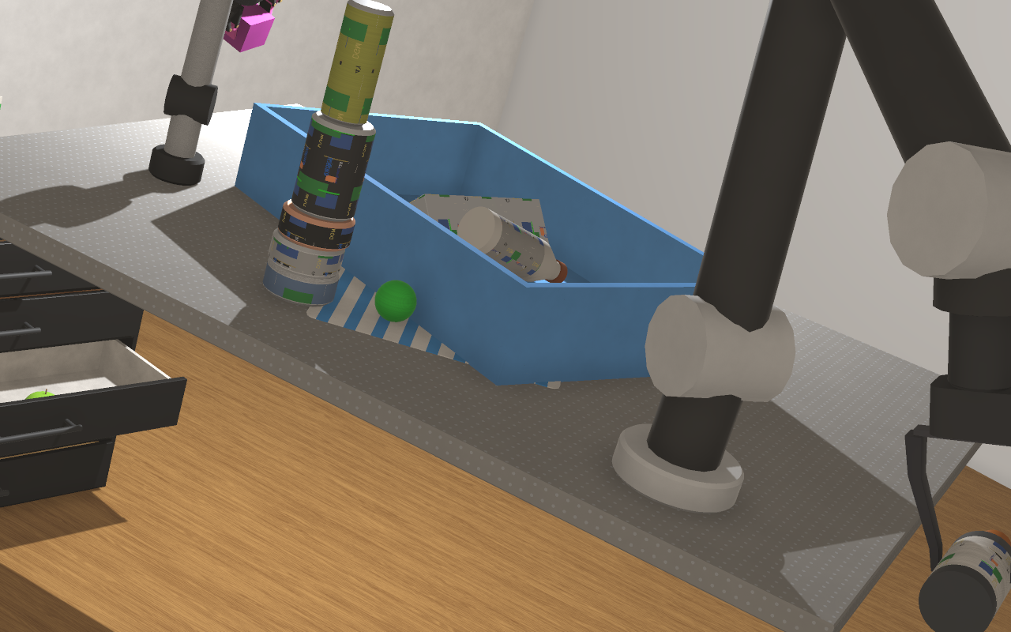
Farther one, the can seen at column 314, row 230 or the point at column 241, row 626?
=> The point at column 241, row 626
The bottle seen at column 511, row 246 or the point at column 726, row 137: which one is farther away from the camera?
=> The point at column 726, row 137
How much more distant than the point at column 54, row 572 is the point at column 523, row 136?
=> 2.85 m
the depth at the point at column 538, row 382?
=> 1.80 m
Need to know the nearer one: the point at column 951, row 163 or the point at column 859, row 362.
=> The point at column 951, row 163
